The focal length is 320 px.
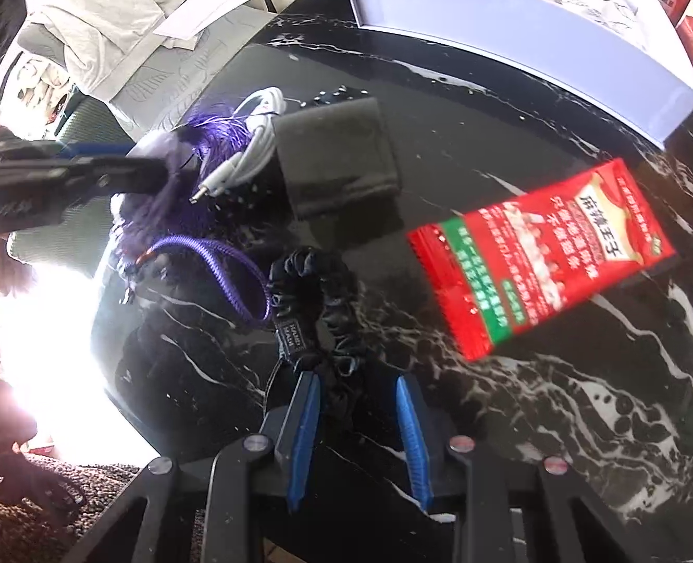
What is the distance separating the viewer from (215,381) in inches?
5.49

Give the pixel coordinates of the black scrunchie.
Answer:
(321,302)

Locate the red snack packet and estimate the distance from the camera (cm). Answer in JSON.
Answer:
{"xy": [540, 260], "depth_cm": 11.0}

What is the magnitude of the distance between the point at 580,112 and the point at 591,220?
77mm

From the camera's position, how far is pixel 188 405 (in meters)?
0.141

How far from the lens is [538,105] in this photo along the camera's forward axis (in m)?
0.132

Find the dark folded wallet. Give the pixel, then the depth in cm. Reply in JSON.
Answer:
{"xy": [337, 156], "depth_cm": 10.7}

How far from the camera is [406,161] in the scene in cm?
14.0

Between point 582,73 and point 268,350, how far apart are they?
222 millimetres

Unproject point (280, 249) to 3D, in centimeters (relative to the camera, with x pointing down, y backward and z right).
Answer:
(-1.4, -14.4, -3.0)

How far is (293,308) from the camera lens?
0.126 metres

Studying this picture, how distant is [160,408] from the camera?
0.145 meters

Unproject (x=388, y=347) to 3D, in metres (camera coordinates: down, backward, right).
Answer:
(0.027, -0.126, 0.017)

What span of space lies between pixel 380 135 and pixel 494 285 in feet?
0.230

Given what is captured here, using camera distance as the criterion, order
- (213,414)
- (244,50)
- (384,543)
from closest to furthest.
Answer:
(384,543) → (213,414) → (244,50)

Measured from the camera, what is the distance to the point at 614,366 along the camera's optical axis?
0.342 feet

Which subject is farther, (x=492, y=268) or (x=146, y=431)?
(x=146, y=431)

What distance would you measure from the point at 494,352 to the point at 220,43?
832mm

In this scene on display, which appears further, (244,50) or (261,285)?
(244,50)

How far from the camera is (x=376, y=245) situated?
0.135 metres
